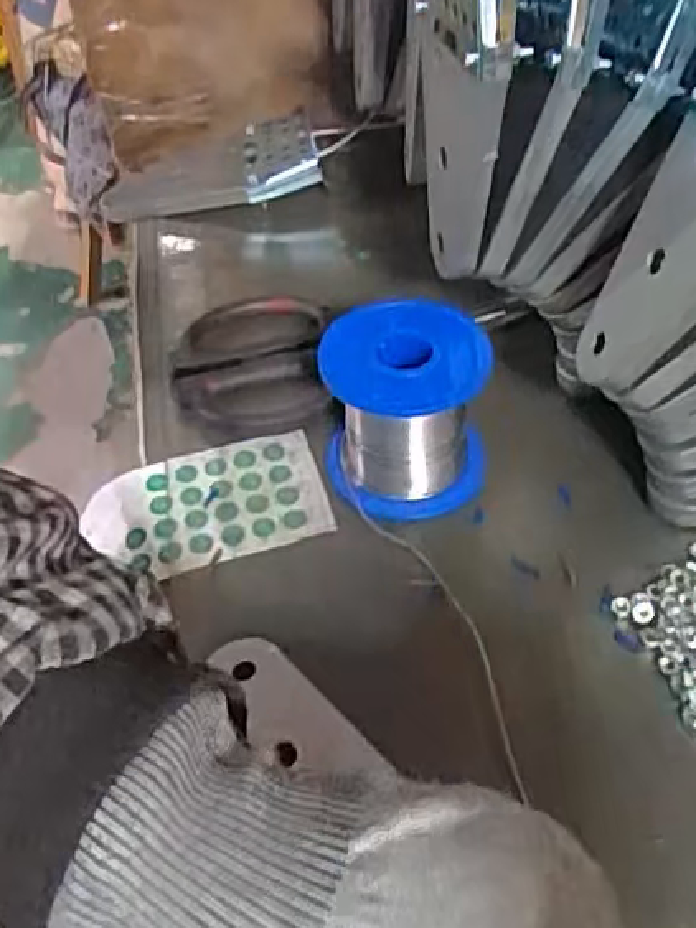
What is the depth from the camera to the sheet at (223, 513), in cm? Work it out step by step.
Edges: (87, 541), (321, 476)
Real span parallel to the image plane ≈ 10.0 cm
Span in the image = √((321 − 87)² + (541 − 476)²) = 243 px
Focal length ≈ 940 px
Depth = focal length × real span / span in the image = 940 × 10.0 / 243 = 38.7 cm
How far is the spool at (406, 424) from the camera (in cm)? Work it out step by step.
Edges: (405, 299), (405, 521)
Real span parallel to the image plane ≈ 9.0 cm
Span in the image = 521 − 299 = 222 px
Depth = focal length × real span / span in the image = 940 × 9.0 / 222 = 38.1 cm
